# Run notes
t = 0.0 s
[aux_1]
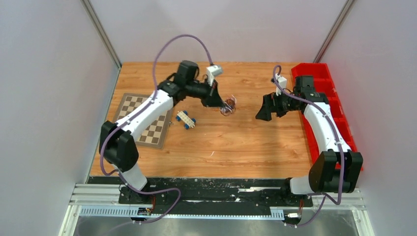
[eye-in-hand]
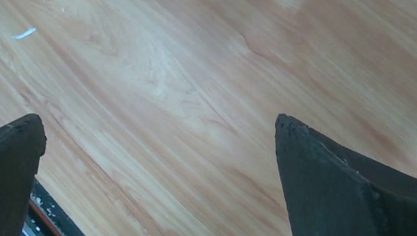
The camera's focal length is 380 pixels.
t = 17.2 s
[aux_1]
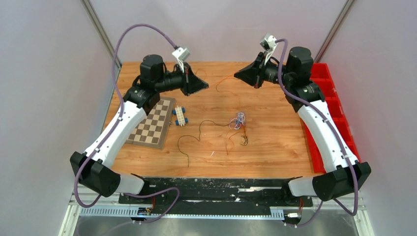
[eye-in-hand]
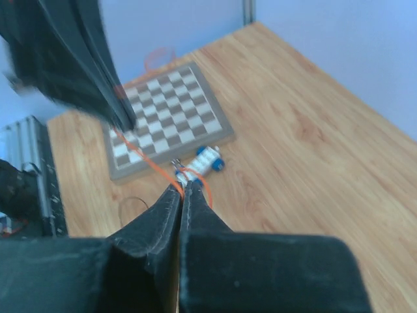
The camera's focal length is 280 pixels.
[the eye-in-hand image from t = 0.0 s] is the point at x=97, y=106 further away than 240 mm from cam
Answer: yes
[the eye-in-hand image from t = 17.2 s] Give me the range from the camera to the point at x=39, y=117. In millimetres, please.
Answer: 804 mm
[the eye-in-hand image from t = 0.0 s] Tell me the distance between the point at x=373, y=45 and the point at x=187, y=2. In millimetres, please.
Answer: 146 mm
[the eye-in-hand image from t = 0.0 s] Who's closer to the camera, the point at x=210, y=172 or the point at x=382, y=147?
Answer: the point at x=382, y=147
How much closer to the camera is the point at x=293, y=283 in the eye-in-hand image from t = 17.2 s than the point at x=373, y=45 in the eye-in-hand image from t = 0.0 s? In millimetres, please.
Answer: 247 mm
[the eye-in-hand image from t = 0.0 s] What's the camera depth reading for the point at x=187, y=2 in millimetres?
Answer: 313 mm
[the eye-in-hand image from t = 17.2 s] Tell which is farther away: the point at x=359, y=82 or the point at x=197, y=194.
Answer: the point at x=359, y=82
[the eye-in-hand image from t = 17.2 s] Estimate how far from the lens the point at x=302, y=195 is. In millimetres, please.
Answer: 543 mm
